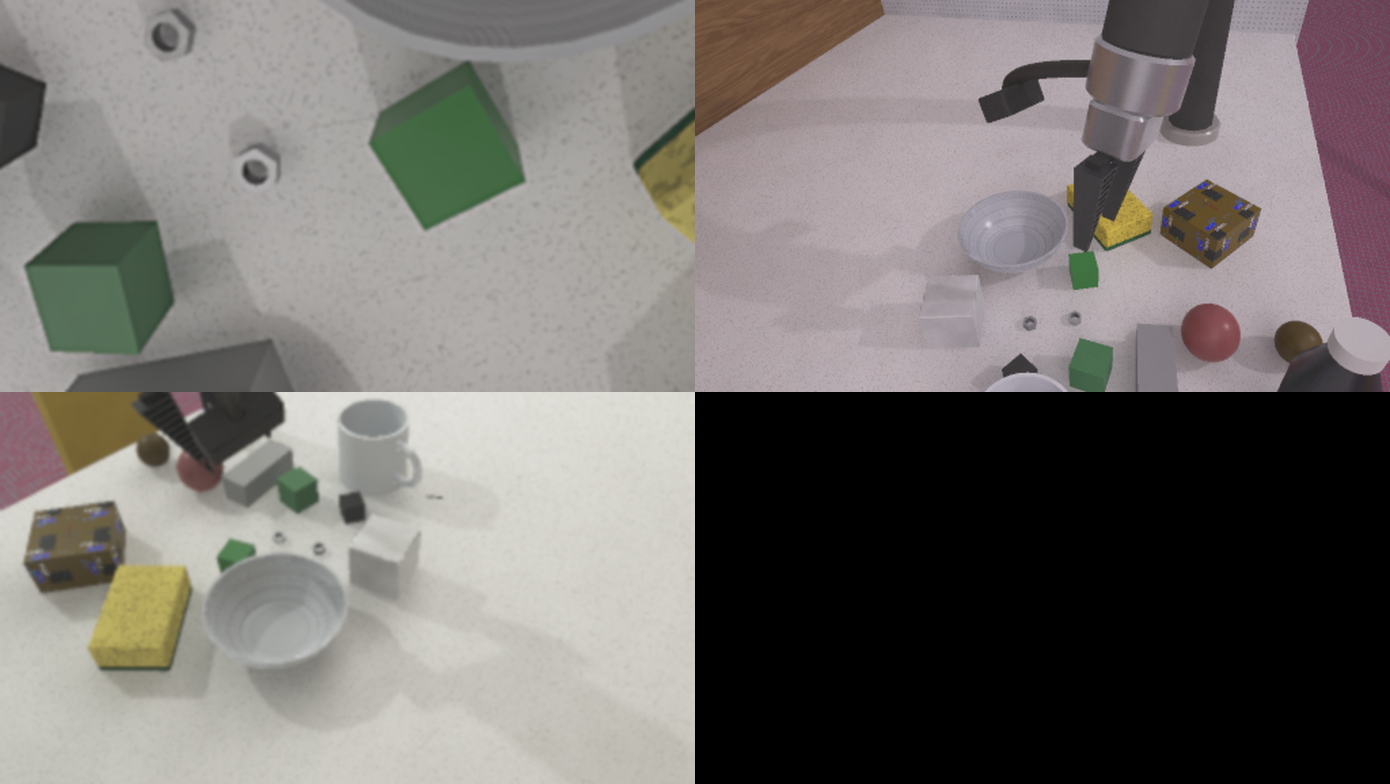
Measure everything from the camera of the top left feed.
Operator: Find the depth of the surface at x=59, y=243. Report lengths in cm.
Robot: Estimated at 22 centimetres.
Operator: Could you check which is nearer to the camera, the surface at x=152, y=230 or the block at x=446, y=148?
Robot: It's the block at x=446, y=148.
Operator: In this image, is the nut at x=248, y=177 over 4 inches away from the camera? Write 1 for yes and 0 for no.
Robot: 1
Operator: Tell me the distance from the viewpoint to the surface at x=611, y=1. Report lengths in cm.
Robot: Approximately 16 centimetres.
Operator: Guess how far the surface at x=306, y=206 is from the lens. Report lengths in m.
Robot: Around 0.22 metres.
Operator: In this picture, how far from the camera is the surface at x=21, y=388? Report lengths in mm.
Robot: The depth is 269 millimetres.
